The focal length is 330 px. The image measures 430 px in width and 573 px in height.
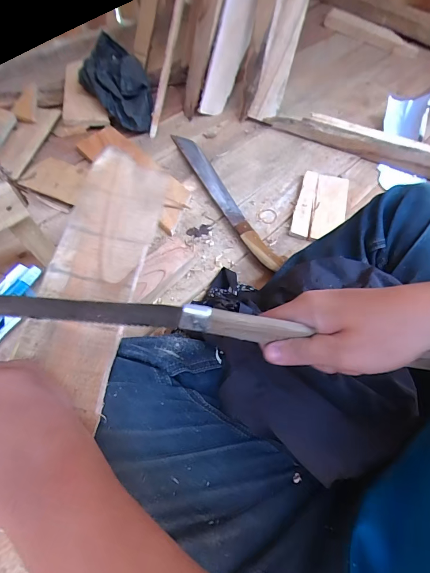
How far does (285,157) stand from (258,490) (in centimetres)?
69.2

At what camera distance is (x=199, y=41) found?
72.8cm

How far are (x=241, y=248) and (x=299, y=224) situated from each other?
0.127 metres

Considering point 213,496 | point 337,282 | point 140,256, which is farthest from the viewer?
point 337,282

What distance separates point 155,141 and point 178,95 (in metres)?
0.191

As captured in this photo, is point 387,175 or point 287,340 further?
point 387,175

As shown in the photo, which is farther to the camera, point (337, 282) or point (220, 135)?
point (220, 135)

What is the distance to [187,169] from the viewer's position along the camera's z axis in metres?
0.714

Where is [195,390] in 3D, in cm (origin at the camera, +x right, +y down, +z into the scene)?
(-1.6, 8.9, 28.1)

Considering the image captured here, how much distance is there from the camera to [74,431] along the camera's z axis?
194 millimetres

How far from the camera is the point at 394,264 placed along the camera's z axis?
37.7 centimetres

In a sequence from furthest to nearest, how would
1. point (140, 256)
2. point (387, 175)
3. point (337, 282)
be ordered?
point (387, 175)
point (337, 282)
point (140, 256)

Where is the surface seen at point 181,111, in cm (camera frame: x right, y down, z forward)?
(-8.3, -43.2, 81.2)

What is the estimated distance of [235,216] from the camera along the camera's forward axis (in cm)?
63.5

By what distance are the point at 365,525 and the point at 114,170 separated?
0.396 metres

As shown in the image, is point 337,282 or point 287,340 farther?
point 337,282

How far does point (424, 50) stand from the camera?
3.528 ft

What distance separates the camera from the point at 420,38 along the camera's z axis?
1.107 m

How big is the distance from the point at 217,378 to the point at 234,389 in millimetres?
34

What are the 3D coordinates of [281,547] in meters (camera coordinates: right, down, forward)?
(0.049, 0.193, 0.242)

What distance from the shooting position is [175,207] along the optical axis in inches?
24.84

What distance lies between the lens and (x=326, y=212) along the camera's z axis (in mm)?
666

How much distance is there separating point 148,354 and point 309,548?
0.191 m
